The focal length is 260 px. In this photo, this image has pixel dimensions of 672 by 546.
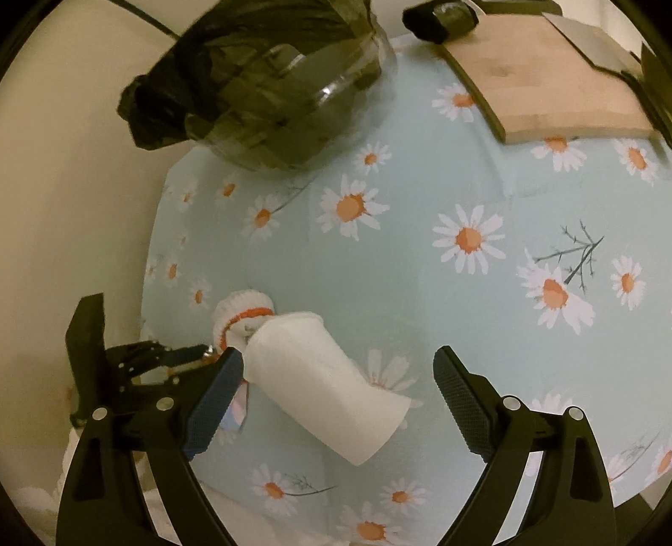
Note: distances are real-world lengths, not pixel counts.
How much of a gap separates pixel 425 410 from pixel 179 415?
15.4 centimetres

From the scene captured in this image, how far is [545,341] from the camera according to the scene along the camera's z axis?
0.416ft

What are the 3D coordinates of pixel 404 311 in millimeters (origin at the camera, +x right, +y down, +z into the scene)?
(49, 27, 180)

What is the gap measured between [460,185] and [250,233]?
8.51 inches

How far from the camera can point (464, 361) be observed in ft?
0.50

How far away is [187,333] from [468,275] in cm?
32.6

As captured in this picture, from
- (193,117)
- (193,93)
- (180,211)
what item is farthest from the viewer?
(180,211)

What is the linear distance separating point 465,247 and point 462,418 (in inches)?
4.91

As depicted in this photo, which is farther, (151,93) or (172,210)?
(172,210)

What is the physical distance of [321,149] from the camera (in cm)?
22.7

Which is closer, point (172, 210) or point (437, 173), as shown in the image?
point (437, 173)

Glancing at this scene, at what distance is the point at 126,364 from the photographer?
0.20 metres

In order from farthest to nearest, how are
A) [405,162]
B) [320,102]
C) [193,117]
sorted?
[405,162], [320,102], [193,117]

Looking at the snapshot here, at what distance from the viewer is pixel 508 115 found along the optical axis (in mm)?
152

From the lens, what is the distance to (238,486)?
0.21 metres

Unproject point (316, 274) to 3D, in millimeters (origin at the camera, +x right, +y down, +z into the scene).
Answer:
(-16, 1, 222)

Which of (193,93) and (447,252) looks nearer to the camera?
(193,93)

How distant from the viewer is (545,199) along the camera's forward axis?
14.3cm

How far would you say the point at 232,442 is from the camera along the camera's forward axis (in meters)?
0.22

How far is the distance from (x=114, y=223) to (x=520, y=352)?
647mm

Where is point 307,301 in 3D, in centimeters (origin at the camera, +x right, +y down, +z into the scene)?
(-2.4, 2.4, 22.0)

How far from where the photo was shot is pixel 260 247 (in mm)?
263

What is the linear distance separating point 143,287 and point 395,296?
46.9cm
